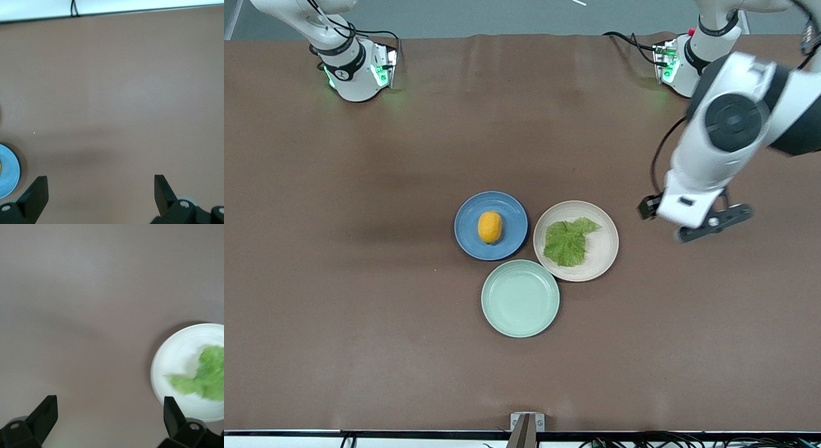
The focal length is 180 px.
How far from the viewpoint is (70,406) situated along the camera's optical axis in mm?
503

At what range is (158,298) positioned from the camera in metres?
0.399

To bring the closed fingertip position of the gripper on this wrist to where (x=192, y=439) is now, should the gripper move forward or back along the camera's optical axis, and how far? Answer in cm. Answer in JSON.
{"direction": "back", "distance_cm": 7.1}

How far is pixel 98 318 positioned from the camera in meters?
0.439

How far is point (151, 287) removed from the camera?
1.306 ft

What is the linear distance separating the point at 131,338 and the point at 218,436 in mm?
335

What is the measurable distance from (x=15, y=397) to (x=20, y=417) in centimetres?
6.4

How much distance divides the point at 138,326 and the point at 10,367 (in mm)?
379

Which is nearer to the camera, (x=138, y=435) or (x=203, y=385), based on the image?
(x=203, y=385)

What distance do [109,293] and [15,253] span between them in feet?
0.834

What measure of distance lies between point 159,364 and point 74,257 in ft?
1.033

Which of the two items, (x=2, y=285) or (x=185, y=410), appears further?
(x=2, y=285)

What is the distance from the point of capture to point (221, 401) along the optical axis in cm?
39.5

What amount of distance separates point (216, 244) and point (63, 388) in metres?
0.498

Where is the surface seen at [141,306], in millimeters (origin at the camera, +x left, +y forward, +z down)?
(-68, 411, -68)

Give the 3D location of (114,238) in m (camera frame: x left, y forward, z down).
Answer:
(-0.005, 0.397, -0.213)

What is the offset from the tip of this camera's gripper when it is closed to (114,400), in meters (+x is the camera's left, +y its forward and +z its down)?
(-0.008, 0.306, 0.103)

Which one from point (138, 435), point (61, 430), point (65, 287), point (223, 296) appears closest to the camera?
point (223, 296)

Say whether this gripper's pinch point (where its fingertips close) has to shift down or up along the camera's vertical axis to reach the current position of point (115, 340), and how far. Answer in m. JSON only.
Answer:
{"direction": "up", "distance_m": 0.052}

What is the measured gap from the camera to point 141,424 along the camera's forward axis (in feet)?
1.530

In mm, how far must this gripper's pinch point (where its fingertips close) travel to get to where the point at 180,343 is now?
286

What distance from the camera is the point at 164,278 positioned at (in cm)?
38.9

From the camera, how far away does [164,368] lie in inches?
16.32

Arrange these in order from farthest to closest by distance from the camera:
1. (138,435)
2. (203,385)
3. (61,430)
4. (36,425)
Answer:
(61,430) → (138,435) → (203,385) → (36,425)

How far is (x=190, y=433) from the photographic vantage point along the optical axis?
0.097m

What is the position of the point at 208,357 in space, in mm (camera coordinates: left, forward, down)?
(-214, 386, 47)
